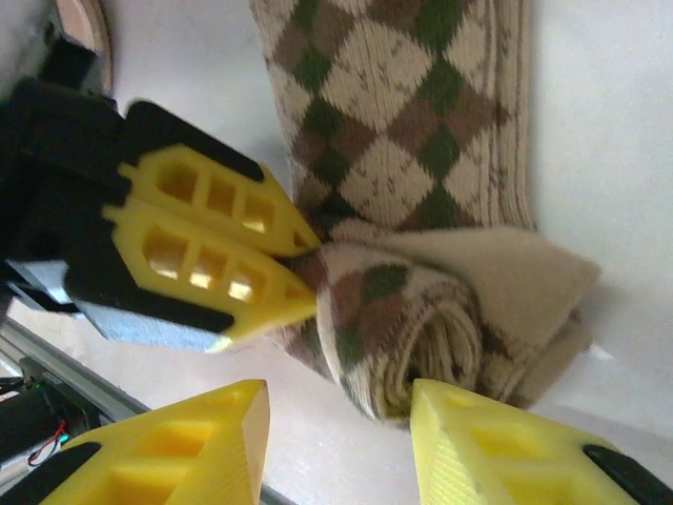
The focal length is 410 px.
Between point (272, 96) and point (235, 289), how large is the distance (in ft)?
0.250

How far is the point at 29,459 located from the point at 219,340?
460 millimetres

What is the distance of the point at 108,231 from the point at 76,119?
2.6cm

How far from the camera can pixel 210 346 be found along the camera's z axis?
110 mm

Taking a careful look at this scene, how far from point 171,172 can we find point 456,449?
8.9cm

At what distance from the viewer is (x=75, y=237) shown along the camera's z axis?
87 mm

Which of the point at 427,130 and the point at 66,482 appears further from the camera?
the point at 427,130

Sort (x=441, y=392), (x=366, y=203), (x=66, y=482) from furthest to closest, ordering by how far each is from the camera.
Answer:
(x=366, y=203), (x=441, y=392), (x=66, y=482)

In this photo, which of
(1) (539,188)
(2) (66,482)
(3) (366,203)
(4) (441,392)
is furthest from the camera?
(3) (366,203)

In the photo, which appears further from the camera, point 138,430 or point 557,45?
point 557,45

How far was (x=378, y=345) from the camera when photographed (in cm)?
8.7

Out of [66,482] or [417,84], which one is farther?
[417,84]

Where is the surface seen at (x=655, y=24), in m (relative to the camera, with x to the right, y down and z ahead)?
(0.064, -0.046, 0.082)

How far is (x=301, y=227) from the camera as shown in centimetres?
12.6

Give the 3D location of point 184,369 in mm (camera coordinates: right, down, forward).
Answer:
(-91, 71, 251)

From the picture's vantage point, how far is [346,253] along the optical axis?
113mm

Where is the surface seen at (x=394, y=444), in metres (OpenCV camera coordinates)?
(0.023, 0.073, 0.157)

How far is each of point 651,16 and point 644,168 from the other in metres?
0.030

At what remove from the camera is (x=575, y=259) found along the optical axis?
9.6 centimetres

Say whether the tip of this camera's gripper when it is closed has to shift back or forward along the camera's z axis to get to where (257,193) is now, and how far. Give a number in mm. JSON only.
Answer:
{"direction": "forward", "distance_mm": 24}

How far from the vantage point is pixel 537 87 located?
3.84 inches

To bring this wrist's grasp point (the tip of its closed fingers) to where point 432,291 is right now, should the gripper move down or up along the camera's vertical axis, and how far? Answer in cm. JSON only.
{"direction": "up", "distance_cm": 2.5}

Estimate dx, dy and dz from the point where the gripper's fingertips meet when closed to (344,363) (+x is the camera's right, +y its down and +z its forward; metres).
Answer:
(0.001, -0.008, 0.000)

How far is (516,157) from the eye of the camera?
101 millimetres

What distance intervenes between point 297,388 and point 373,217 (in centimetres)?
9.7

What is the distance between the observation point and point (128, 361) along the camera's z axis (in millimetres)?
304

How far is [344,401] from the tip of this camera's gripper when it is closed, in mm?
79
